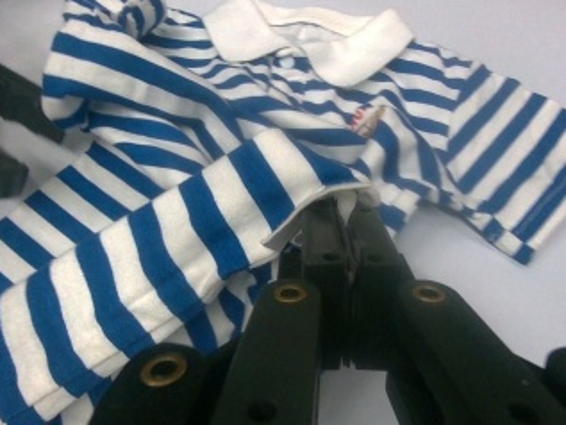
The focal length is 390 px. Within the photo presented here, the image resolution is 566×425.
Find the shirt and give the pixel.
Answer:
(277,133)

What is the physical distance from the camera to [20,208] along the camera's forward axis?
19.3 centimetres

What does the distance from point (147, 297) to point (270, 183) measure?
0.142 feet

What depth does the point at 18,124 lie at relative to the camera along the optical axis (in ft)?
0.746

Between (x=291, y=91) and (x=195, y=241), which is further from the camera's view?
(x=291, y=91)

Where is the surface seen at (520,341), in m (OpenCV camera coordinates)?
(0.098, 0.053, 0.156)

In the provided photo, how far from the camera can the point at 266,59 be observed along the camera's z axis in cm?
24.2

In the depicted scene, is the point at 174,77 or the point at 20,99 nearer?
the point at 174,77

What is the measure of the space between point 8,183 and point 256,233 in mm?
120

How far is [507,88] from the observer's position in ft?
0.756

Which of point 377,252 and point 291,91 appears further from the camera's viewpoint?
point 291,91

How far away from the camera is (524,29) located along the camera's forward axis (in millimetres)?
272

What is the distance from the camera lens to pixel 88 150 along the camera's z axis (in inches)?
8.20

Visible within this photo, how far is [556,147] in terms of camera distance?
0.682ft

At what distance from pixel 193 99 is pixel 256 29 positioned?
0.103 metres

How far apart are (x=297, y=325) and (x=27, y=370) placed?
72mm

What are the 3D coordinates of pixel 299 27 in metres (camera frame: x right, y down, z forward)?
(0.011, -0.125, 0.262)

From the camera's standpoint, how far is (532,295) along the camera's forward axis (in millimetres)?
166
